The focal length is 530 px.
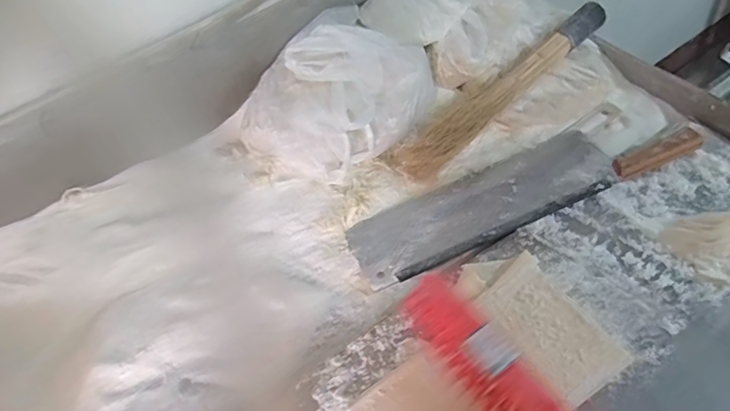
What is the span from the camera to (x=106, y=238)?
0.693 m

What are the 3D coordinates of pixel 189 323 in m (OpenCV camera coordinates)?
(-0.210, 0.141, 0.636)

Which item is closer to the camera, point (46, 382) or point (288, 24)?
point (46, 382)

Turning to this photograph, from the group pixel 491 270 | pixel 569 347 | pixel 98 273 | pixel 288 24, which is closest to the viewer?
pixel 569 347

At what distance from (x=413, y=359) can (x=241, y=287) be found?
9.00 inches

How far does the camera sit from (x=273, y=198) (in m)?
0.705

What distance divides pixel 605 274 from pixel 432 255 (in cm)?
19.6

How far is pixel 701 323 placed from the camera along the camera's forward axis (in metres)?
0.546

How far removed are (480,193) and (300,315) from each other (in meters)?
0.277

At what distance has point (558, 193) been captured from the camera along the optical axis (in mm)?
662

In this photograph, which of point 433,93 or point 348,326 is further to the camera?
point 433,93

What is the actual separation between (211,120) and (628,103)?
0.606 metres

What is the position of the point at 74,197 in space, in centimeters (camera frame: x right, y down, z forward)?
(-39.0, -1.1, 71.8)

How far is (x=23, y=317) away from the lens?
644 millimetres

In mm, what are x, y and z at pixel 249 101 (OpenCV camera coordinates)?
(-164, -147, 752)

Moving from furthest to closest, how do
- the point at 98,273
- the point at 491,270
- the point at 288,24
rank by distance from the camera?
the point at 288,24 → the point at 98,273 → the point at 491,270

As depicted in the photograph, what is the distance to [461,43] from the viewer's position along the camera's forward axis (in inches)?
30.26

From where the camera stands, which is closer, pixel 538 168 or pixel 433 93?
pixel 538 168

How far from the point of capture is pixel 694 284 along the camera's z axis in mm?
577

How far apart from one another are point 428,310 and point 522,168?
0.299 metres

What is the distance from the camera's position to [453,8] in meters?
0.787

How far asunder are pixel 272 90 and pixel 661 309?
0.550 m

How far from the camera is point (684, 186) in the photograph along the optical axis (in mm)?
665
